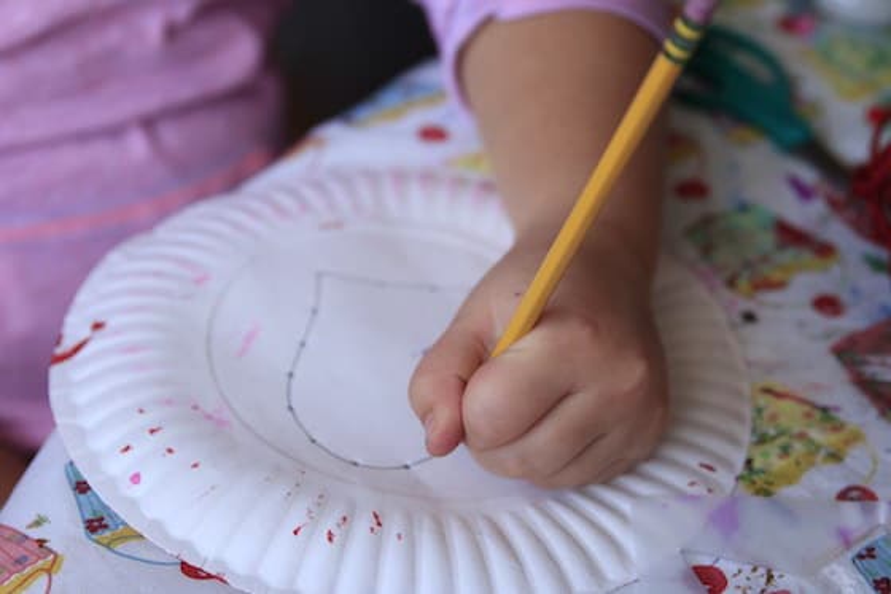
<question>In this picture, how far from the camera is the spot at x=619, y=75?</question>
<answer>I'd estimate 0.545 m.</answer>
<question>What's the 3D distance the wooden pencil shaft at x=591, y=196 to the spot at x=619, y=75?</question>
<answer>Around 0.164 m.</answer>
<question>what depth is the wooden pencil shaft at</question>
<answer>The depth is 0.394 m.</answer>
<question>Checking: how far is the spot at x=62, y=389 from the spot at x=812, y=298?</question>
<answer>Roughly 0.277 m.</answer>
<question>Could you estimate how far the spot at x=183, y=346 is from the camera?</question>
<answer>Approximately 0.483 m.</answer>
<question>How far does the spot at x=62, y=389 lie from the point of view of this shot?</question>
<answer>0.471 m or so.</answer>
